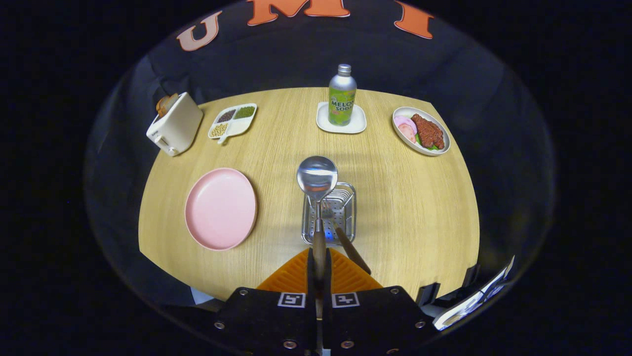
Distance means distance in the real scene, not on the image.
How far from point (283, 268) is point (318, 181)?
103 mm

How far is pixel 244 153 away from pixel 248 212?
188 mm

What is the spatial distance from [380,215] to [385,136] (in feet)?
0.797

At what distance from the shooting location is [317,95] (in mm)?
496

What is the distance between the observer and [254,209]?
30.6 cm

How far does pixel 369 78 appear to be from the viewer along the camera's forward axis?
19.18 inches

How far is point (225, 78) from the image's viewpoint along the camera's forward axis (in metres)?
0.502

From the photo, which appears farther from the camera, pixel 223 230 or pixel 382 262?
pixel 223 230

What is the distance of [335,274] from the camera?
3.72 inches

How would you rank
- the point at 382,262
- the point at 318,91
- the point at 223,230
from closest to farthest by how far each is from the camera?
1. the point at 382,262
2. the point at 223,230
3. the point at 318,91

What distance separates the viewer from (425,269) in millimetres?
255

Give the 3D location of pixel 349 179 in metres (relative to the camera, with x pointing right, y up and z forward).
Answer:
(0.064, 0.013, 0.350)

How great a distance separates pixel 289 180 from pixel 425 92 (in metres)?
0.691

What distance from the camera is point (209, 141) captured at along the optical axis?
419 millimetres

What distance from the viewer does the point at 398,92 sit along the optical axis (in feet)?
1.704

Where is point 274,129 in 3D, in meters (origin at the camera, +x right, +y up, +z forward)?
(-0.131, 0.178, 0.423)

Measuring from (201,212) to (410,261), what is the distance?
1.628 feet

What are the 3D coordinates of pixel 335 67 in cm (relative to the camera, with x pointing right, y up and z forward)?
(5.8, 50.7, 45.7)

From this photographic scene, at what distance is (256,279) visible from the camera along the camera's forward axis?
0.882 feet

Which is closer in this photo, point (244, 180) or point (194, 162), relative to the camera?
point (244, 180)

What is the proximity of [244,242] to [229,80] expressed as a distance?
2.601 feet

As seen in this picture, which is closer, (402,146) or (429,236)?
(429,236)

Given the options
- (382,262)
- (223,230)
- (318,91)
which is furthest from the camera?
(318,91)
